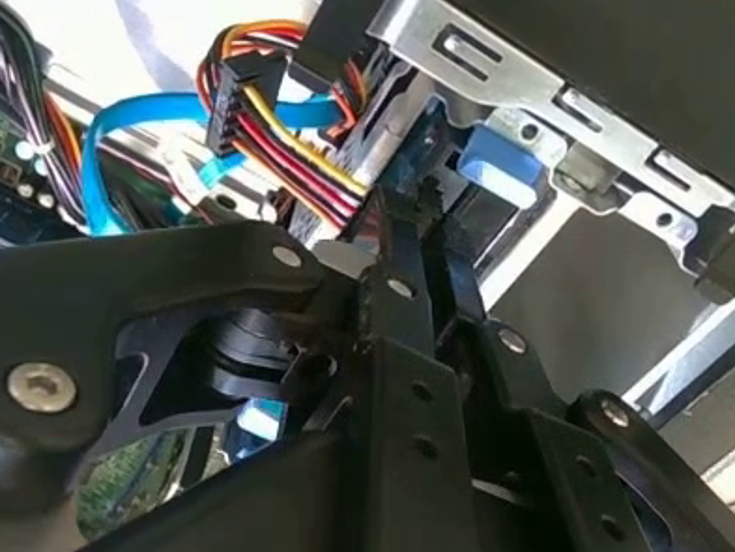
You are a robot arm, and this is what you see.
Measured from the camera, the spot at pixel (229, 77) is 0.152 metres away.
The real-world distance between the spot at pixel (556, 206) and the spot at pixel (176, 420) is approximately 0.094 metres.
Relative to the camera, the spot at pixel (43, 281) sits at a depth of 0.085 metres.
The spot at pixel (10, 191) is more remote from the camera than the spot at pixel (199, 315) by 0.212 metres.
The difference in camera distance, the spot at pixel (17, 137) minus the spot at pixel (556, 206), is 0.146 metres.
